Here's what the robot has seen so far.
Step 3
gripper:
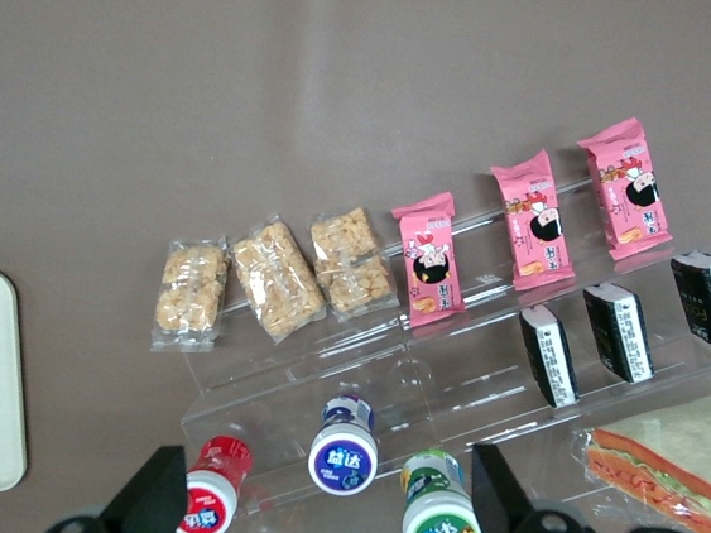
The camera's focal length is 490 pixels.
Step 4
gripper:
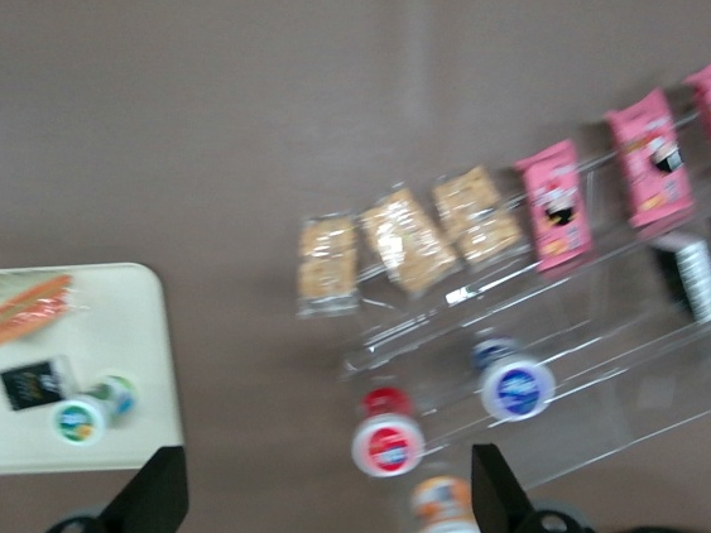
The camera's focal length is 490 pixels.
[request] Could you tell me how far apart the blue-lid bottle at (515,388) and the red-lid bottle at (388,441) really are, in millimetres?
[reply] 120 millimetres
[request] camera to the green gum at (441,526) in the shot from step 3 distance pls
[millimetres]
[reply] 316 millimetres
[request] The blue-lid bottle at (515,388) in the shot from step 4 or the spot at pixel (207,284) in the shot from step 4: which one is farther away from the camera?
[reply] the spot at pixel (207,284) in the shot from step 4
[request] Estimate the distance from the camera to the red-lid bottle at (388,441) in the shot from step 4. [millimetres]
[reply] 424 millimetres
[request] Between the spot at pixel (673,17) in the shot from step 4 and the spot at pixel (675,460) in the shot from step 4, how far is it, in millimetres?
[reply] 521 millimetres
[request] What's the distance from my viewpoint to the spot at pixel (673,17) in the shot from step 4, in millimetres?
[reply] 524 millimetres
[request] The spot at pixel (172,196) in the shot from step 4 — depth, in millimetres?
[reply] 579 millimetres
